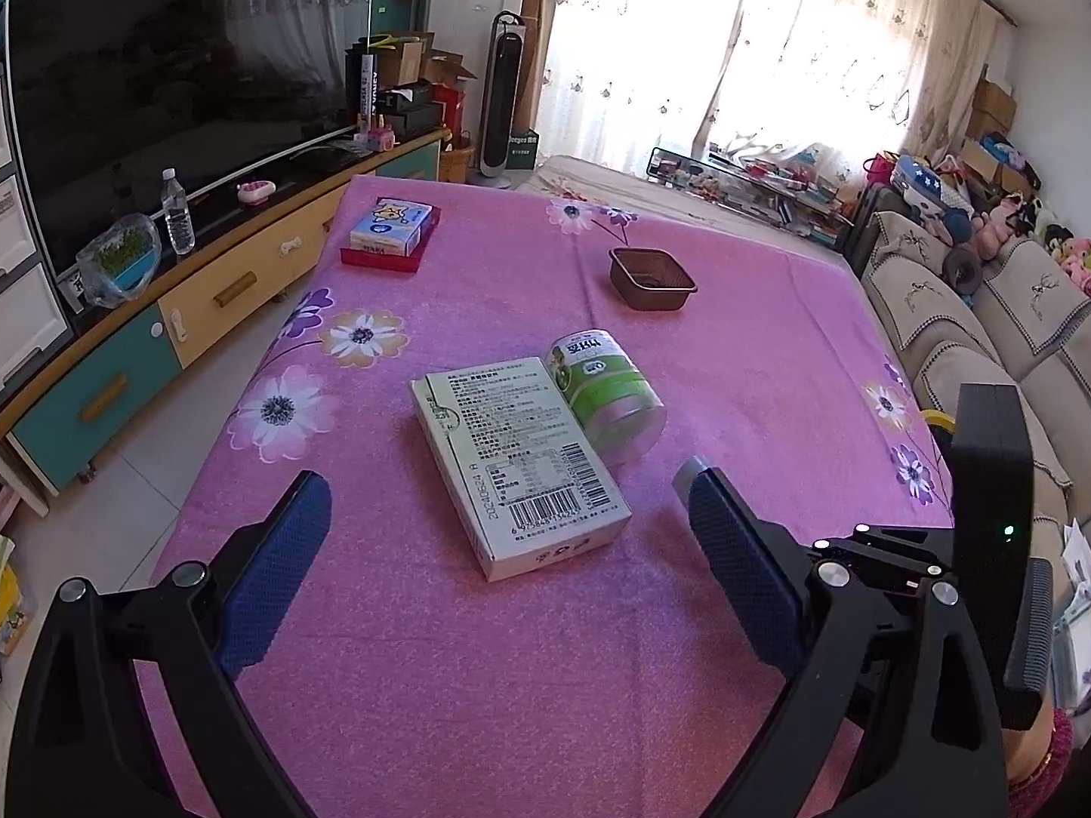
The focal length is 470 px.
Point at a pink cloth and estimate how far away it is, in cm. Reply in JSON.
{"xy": [735, 384], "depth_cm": 33.4}
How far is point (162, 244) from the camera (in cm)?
96.9
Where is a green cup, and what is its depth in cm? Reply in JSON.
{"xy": [611, 395], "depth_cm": 24.4}
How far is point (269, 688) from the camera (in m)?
0.144
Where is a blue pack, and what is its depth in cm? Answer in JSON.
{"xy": [392, 226], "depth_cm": 38.7}
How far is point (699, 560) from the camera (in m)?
0.221
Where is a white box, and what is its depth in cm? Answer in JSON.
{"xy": [516, 463], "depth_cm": 22.3}
